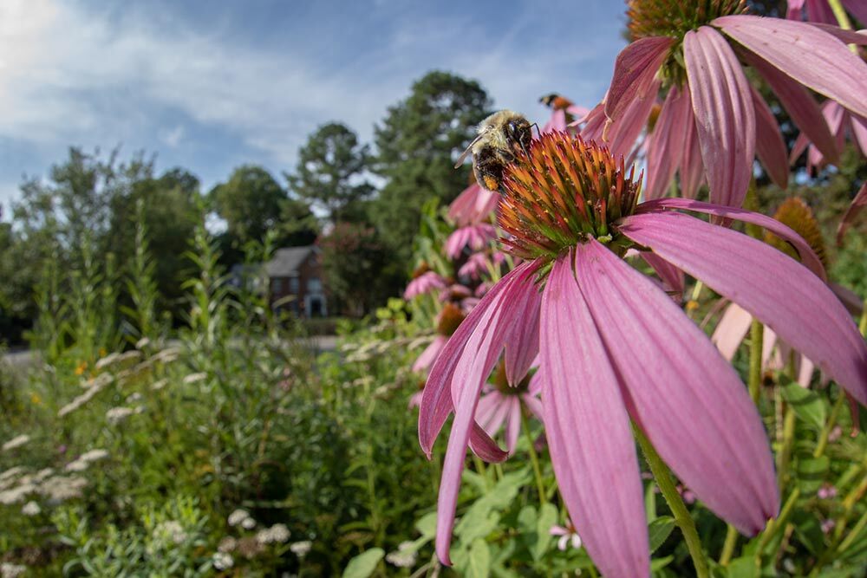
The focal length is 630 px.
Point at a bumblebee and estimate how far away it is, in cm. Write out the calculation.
Pixel: (497, 146)
Opposite edges: (476, 180), (518, 114)
Apparent size = √((518 − 476)² + (180 − 114)²) = 78 px
Real size ≈ 1.8 cm
Depth = focal length × real size ÷ apparent size = 630 × 1.8 ÷ 78 = 14.5 cm
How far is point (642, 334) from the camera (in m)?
0.078
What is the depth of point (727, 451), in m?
0.070
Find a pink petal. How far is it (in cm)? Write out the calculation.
Pixel: (469, 389)
Opposite edges: (438, 555), (513, 269)
Apparent size = √((513 − 438)² + (555 − 269)²) = 296 px
Real size ≈ 4.2 cm
Depth = focal length × real size ÷ apparent size = 630 × 4.2 ÷ 296 = 8.9 cm
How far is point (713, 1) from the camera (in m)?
0.128
